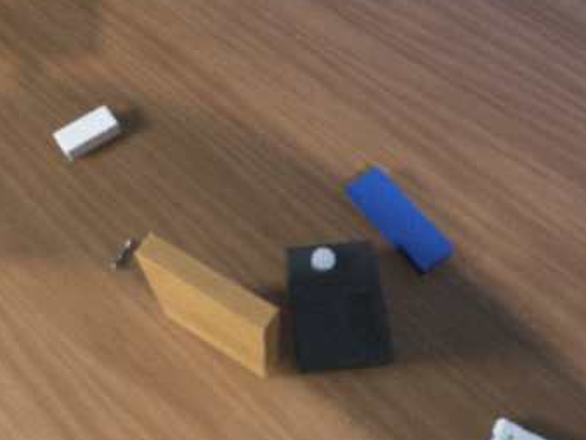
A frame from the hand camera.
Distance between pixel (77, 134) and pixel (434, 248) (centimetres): 29.7 cm
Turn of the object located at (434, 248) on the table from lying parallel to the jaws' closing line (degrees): 56 deg
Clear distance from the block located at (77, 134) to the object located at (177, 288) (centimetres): 15.4 cm
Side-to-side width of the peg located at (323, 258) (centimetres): 1.6 cm
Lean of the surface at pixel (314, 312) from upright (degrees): 90 deg
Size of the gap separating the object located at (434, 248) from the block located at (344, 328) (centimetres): 2.0 cm
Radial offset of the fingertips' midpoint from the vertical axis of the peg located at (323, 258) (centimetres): 16.5 cm
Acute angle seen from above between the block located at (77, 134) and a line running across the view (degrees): 37 deg
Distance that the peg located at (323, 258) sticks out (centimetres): 0.7 cm
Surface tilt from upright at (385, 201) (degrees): 90 deg
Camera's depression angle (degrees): 63 deg
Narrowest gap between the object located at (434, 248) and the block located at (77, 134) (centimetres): 19.6 cm
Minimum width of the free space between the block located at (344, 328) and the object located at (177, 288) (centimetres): 1.4 cm
